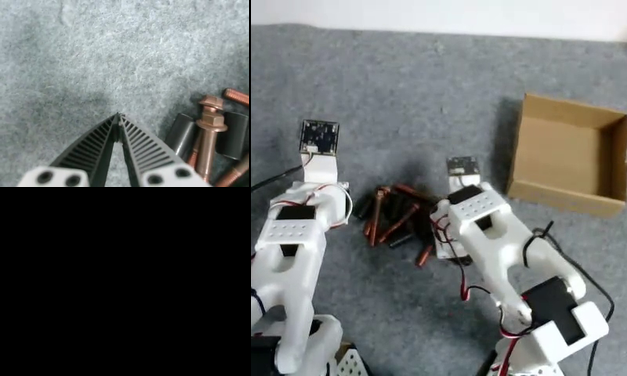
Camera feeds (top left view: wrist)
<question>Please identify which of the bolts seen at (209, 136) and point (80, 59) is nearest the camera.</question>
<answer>The bolts seen at (209, 136) is in front.</answer>
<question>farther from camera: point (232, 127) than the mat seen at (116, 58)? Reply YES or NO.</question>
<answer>NO.</answer>
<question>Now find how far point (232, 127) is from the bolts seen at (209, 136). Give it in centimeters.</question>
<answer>About 2.2 cm apart.</answer>
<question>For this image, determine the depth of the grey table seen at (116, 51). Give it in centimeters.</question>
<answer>I'd say 16.2 cm.</answer>
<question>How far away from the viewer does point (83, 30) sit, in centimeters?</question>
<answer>16.9 cm, roughly.</answer>
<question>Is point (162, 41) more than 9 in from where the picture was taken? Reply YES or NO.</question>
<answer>NO.</answer>
